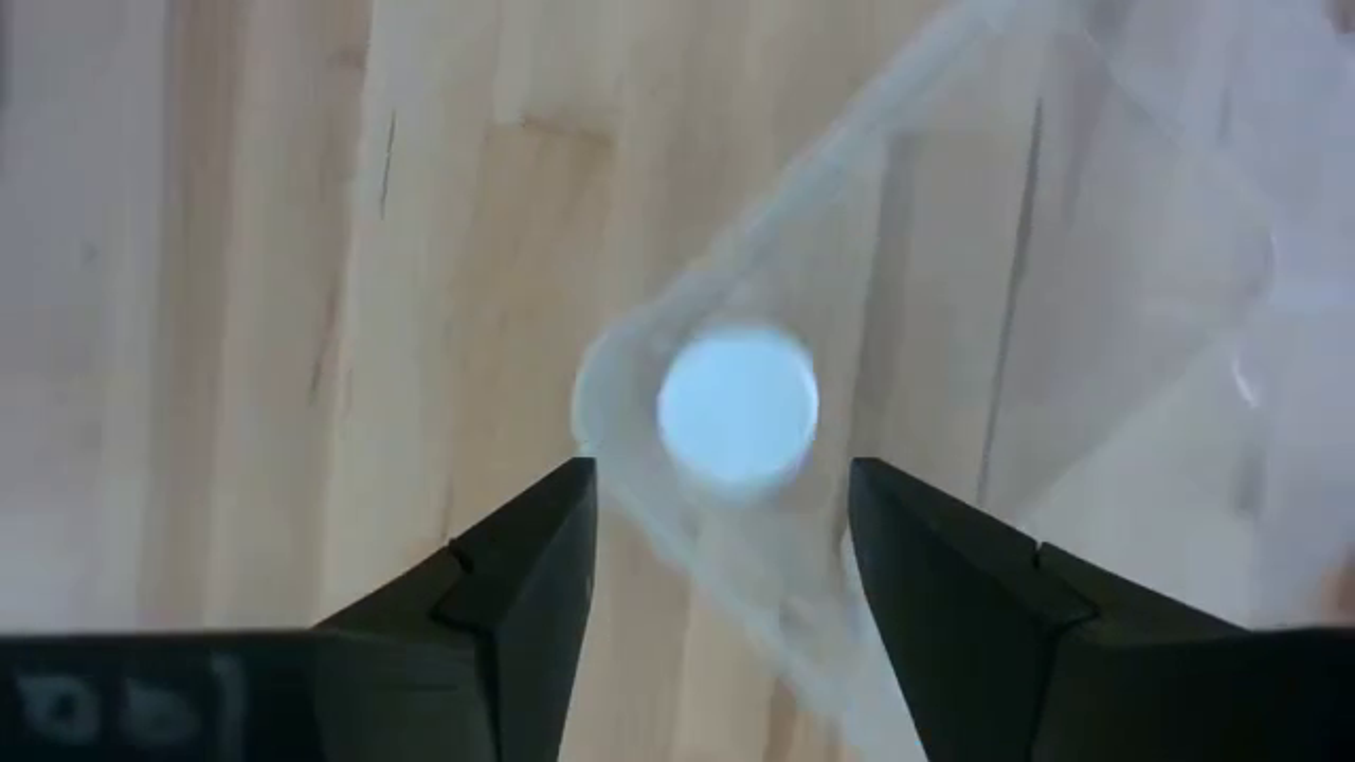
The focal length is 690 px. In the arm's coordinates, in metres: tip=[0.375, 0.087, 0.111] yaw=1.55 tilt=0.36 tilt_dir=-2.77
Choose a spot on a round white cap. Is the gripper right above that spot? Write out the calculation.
Round white cap: at (742, 388)
Spot straight below the gripper: (751, 459)
Error right in the image ≈ -0.002 m
Error up in the image ≈ 0.016 m
Image right, in the arm's axes = (cos(yaw), sin(yaw)) = (cos(1.55), sin(1.55)) = (0.021, 1.000)
Image up, in the arm's axes = (-sin(yaw), cos(yaw)) = (-1.000, 0.021)
Move = error right · image right + error up · image up = -0.002 · (0.021, 1.000) + 0.016 · (-1.000, 0.021) = (-0.016, -0.002) m
Target = tip + move = (0.375, 0.087) + (-0.016, -0.002) = (0.359, 0.085) m
Distance to move = √((-0.016)² + (-0.002)²) = 0.016 m
Lined up (within 0.02 m)? 0.016 < 0.02, so yes
